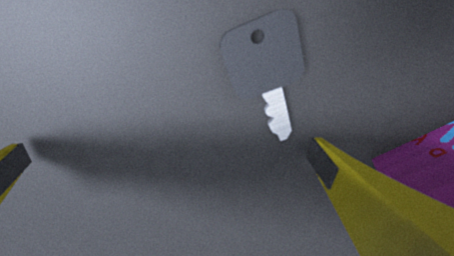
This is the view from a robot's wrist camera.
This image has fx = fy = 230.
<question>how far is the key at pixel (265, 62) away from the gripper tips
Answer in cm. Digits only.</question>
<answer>4.5</answer>
